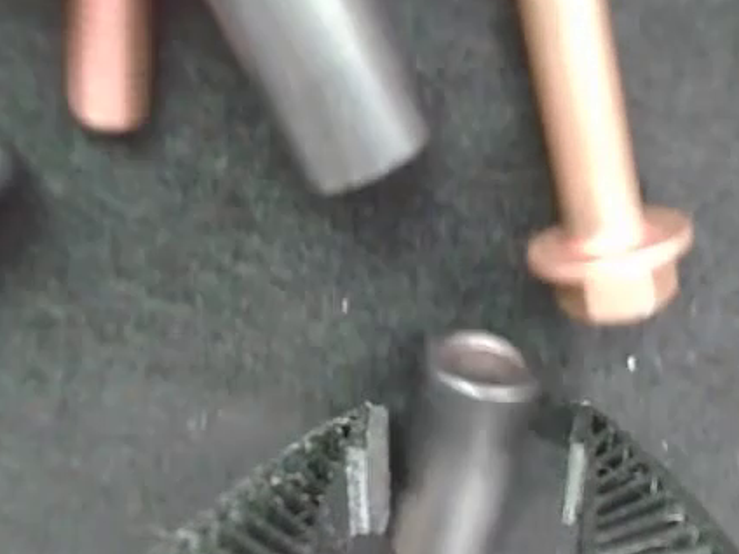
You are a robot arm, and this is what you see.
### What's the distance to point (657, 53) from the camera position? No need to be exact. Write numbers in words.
ten centimetres

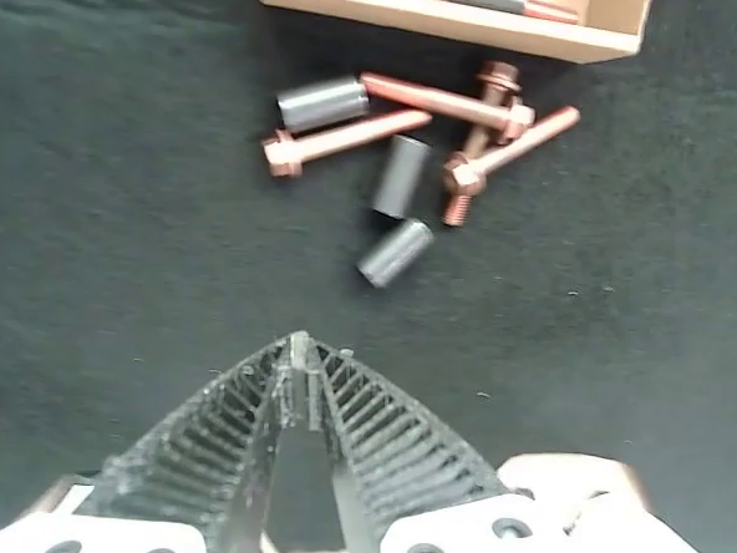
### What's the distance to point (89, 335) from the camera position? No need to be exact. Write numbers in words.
twenty-five centimetres

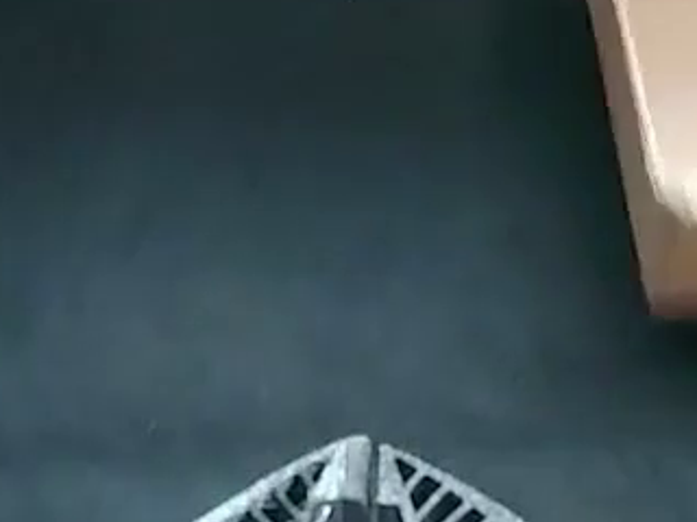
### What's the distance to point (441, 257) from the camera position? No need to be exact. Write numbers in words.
twenty-four centimetres

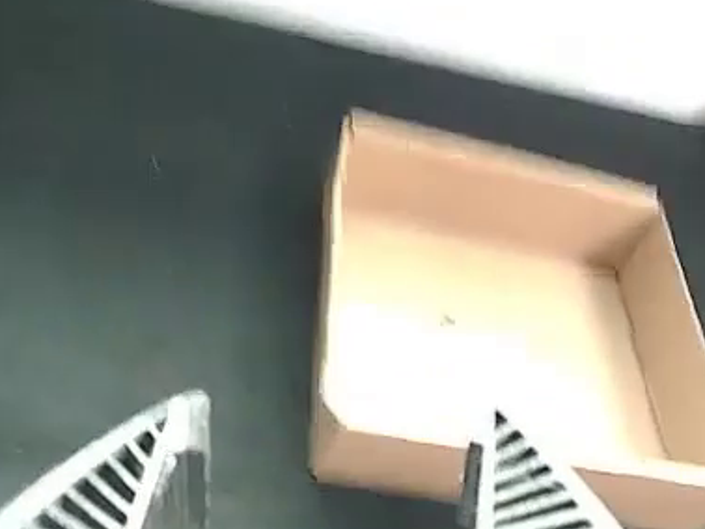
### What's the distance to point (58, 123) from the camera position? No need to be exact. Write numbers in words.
thirty-six centimetres

